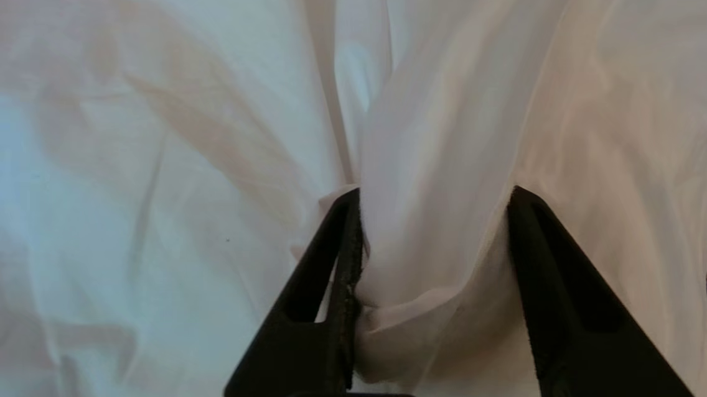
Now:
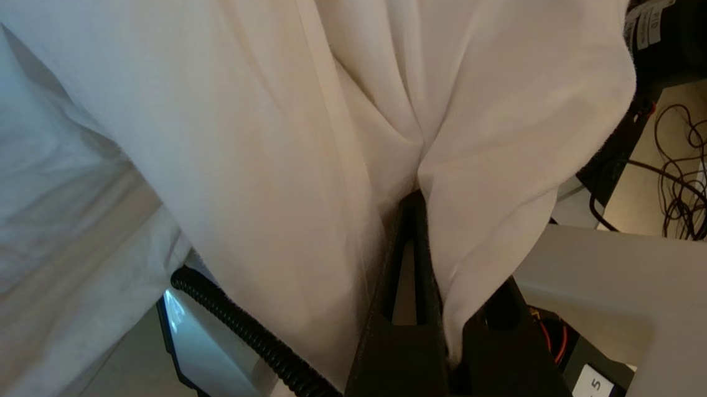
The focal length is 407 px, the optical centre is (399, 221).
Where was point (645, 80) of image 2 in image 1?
out of view
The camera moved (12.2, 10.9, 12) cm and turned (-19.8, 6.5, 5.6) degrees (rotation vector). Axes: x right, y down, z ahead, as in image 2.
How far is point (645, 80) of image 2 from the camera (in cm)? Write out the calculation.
Same point in image 1: out of view, so can't triangulate
Depth ≈ 38.3 cm
